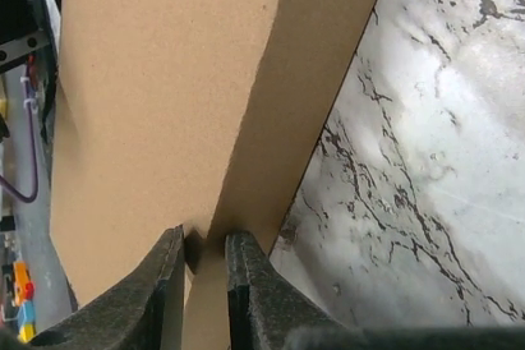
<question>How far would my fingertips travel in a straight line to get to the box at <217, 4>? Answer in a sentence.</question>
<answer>From the fingertips, the distance to the box at <217, 4> comes to 0.066 m.</answer>
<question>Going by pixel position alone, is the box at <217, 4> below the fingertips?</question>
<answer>No.</answer>
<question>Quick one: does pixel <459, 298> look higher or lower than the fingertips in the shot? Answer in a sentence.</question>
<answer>Pixel <459, 298> is lower in the shot.</answer>
